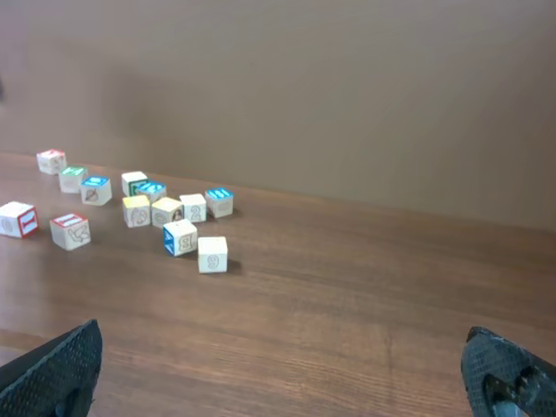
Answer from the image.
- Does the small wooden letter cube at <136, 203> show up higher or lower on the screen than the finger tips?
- higher
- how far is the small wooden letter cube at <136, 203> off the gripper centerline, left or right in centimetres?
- 19.2 cm to the left
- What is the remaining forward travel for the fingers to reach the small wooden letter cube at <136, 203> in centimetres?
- ~37.0 cm
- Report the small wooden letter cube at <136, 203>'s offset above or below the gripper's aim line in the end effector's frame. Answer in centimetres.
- 12.5 cm down
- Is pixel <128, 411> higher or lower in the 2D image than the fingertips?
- lower
